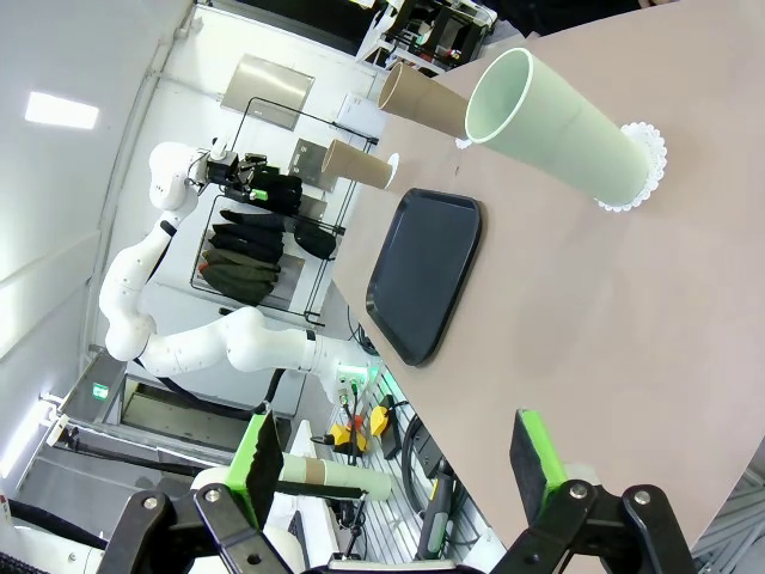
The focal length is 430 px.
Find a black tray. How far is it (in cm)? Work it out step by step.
Position in the image: (434, 233)
Opposite edges: (393, 344), (449, 195)
Apparent span = sqrt((449 - 393)^2 + (344 - 195)^2) = 159 px
True span: about 26.2 cm
Depth = focal length * true span / apparent span = 430 * 26.2 / 159 = 70.9 cm
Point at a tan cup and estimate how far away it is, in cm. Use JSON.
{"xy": [410, 96], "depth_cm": 61.3}
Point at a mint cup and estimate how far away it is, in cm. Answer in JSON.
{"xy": [527, 114], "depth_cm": 27.6}
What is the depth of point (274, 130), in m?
4.01
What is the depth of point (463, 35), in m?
2.78
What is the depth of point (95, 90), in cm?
243.7
